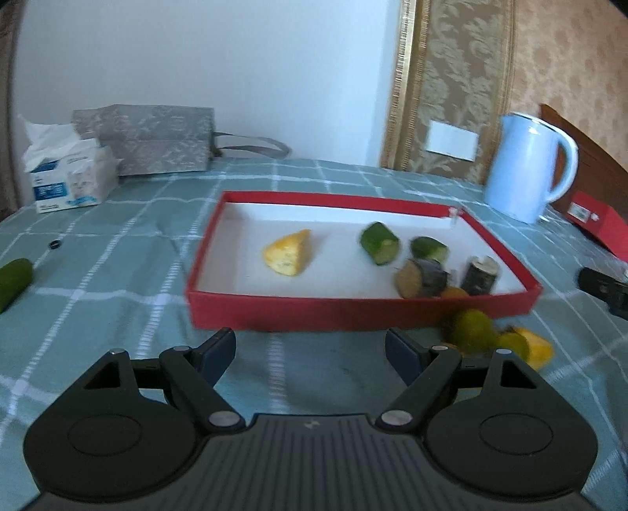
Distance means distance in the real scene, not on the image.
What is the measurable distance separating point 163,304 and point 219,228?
0.397 ft

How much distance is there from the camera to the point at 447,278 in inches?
9.02

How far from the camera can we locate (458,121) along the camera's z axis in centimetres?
69.2

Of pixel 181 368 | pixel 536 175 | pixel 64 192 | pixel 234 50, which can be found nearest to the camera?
pixel 181 368

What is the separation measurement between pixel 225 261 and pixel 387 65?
0.699m

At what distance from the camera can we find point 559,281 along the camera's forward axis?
0.308 m

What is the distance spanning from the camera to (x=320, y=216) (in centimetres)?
34.7

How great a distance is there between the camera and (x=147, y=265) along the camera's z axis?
0.241 metres

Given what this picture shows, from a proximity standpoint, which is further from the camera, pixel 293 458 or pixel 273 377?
pixel 273 377

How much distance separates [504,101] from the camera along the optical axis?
662 mm

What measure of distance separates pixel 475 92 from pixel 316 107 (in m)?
0.470

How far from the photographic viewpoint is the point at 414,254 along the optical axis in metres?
0.290

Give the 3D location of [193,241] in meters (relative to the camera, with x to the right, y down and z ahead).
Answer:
(-0.121, -0.021, 0.286)

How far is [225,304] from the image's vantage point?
0.174 meters

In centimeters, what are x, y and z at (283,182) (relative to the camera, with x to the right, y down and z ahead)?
(-4.6, -13.0, 46.9)

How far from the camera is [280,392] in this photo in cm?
15.5

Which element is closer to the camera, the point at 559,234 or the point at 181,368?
the point at 181,368

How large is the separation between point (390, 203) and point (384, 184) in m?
0.202

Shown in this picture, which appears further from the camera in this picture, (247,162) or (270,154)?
(270,154)

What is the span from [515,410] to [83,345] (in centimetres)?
23.3

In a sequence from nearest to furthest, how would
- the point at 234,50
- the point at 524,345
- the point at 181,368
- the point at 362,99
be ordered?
1. the point at 181,368
2. the point at 524,345
3. the point at 234,50
4. the point at 362,99

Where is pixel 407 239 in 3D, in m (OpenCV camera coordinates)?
(0.114, -0.026, 0.336)

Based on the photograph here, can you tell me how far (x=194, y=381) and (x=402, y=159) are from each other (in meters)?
0.773
